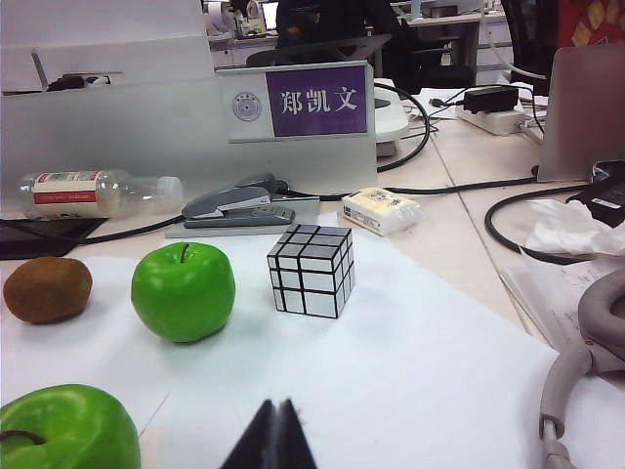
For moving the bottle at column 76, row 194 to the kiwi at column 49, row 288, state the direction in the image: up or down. down
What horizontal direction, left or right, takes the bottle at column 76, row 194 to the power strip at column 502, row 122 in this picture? right
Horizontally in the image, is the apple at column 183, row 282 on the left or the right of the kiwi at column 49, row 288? right
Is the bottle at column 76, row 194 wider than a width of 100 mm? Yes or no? no
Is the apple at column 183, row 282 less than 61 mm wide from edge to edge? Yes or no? no
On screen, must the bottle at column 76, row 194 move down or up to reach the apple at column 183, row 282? down
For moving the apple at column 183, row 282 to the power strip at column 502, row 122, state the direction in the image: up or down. up
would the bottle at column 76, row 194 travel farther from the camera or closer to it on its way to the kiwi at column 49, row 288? closer
